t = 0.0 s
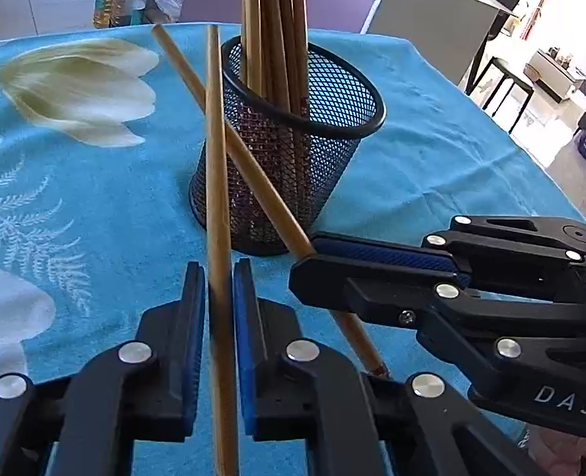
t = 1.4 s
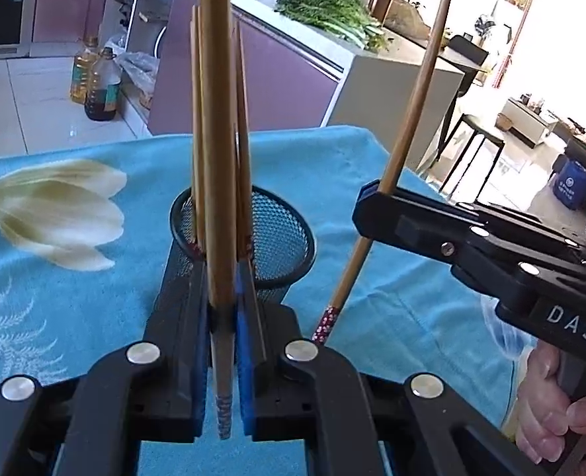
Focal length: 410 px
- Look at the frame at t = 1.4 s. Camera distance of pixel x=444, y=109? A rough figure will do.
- 120 cm.
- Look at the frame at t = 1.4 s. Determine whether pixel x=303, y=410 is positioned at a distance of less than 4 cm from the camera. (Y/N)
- N.
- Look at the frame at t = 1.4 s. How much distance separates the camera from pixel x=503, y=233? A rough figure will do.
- 17 cm.
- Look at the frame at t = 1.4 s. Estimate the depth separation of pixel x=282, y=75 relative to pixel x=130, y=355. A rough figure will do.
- 84 cm.
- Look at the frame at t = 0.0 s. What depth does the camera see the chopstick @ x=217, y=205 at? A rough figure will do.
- 12 cm.
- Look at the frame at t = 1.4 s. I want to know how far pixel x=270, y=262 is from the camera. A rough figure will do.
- 27 cm.
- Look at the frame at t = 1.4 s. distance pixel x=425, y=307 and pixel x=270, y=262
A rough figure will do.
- 20 cm.
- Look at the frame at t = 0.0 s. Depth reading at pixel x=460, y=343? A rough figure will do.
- 10 cm.
